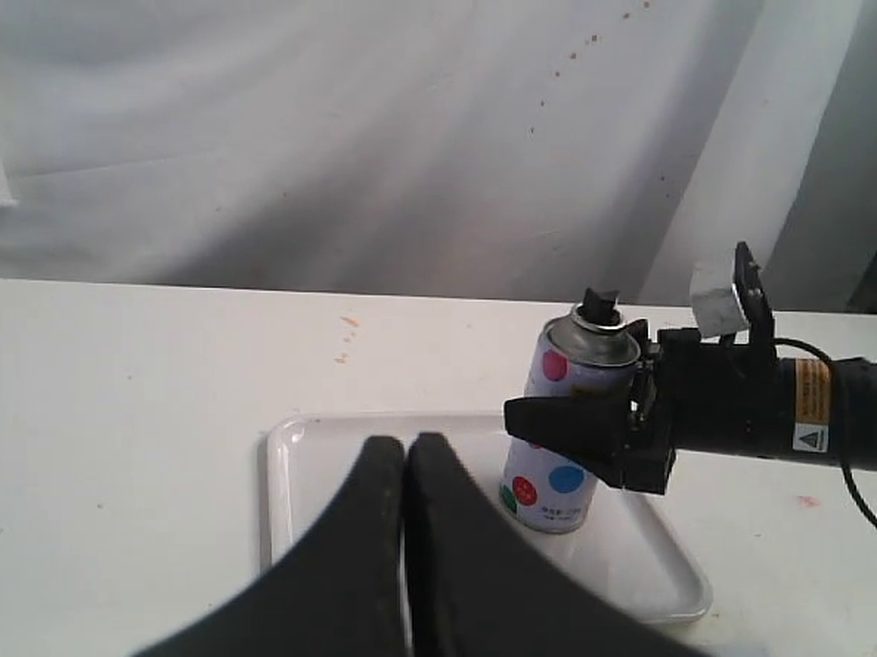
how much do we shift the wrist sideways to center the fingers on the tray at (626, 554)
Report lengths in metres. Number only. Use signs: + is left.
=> -0.145
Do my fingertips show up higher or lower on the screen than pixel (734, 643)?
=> higher
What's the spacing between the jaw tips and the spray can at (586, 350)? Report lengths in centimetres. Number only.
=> 32.7
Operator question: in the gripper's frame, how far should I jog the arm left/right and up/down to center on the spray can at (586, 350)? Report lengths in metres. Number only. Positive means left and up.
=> -0.107, -0.094
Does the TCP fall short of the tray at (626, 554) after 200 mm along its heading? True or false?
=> true
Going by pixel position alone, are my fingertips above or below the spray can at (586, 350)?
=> below
